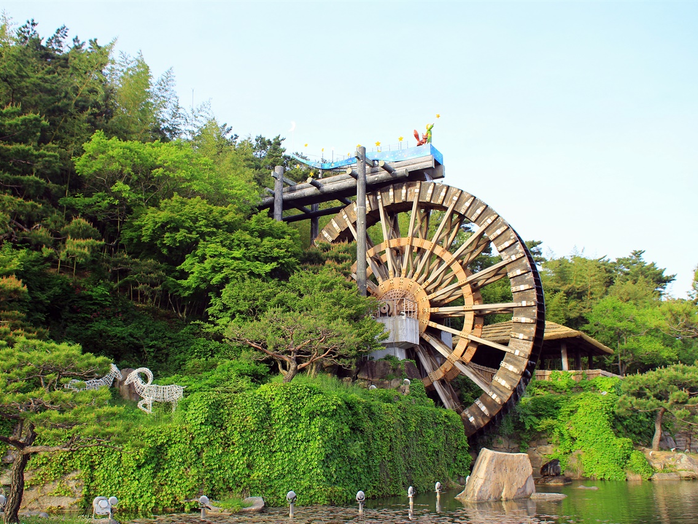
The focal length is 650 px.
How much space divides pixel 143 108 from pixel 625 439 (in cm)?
1890

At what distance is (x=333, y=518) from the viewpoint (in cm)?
951

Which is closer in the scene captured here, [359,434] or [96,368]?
[96,368]

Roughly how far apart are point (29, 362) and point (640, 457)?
16.3 metres

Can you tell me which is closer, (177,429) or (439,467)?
(177,429)

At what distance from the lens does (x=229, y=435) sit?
11096mm

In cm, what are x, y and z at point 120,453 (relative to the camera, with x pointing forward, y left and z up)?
(1018, 362, -303)

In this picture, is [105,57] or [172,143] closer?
[172,143]

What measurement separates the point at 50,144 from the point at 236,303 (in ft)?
21.4

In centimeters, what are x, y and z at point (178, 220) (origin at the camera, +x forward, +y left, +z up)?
(1709, 452, 109)

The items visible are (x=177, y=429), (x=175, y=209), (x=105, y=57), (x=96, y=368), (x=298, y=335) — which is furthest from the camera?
(x=105, y=57)

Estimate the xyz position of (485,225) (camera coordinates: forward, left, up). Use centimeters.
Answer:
(1922, -406, 109)

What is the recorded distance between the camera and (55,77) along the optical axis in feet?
60.6

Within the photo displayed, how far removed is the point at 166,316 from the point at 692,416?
50.6 feet

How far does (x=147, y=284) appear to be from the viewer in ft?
56.4

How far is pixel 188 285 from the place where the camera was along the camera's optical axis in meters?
16.8

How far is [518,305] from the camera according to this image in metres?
18.4

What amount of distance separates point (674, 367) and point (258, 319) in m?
12.3

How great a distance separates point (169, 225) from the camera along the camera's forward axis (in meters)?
17.1

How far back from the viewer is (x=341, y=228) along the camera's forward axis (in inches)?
854

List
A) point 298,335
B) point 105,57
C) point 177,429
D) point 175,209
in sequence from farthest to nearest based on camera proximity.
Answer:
point 105,57, point 175,209, point 298,335, point 177,429

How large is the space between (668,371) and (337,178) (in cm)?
1185

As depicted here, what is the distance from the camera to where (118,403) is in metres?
12.5
